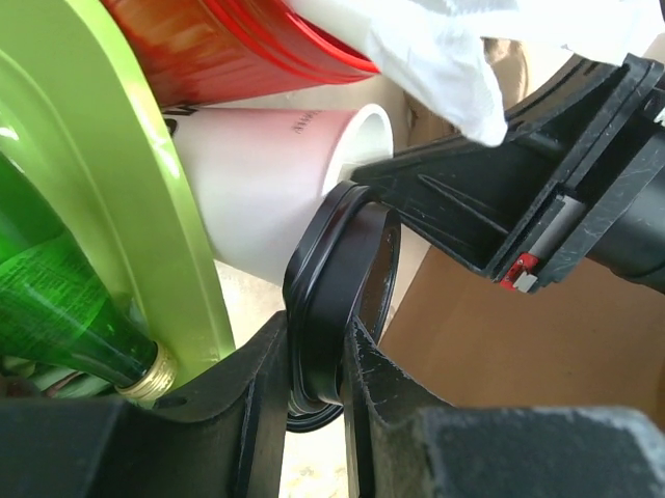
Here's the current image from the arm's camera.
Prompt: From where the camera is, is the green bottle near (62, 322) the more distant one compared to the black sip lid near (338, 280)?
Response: Yes.

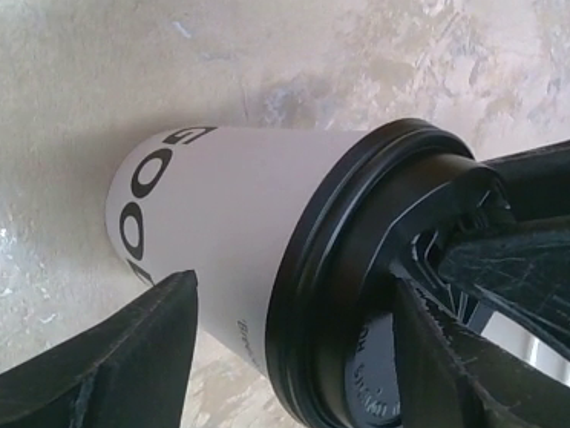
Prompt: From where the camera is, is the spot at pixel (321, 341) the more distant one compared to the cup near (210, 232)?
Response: No.

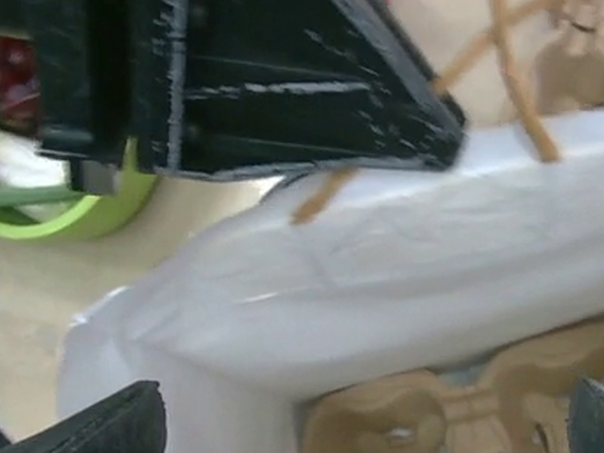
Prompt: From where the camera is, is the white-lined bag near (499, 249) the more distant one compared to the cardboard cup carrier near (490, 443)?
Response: No.

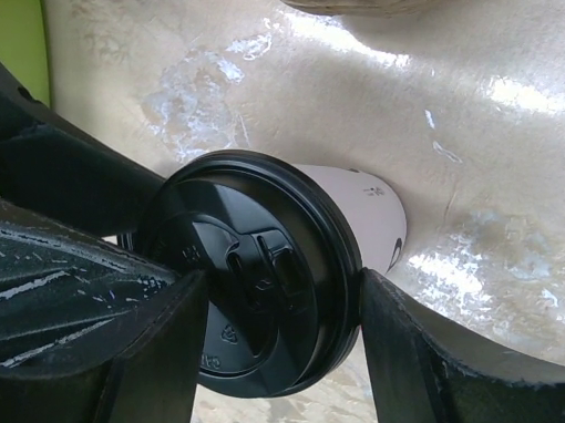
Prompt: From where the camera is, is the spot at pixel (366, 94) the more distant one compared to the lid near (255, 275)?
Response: Yes.

